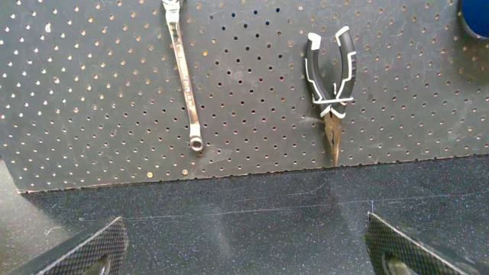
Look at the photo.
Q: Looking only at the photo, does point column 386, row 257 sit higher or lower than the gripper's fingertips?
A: Point column 386, row 257 is lower in the photo.
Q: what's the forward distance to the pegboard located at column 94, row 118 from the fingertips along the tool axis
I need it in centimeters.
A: Estimated 22.6 cm.
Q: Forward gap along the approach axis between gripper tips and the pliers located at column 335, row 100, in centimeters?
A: 20.8 cm forward.
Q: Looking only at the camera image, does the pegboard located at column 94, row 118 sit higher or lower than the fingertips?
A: The pegboard located at column 94, row 118 is higher in the camera image.
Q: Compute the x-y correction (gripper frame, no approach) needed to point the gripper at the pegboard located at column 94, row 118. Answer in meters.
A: Aligning the claw with the pegboard located at column 94, row 118 in the tool frame takes 0.211 m to the left and 0.051 m down.
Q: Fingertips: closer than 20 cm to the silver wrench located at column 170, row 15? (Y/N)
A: N.
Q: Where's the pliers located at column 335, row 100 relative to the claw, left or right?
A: Right, that's it.
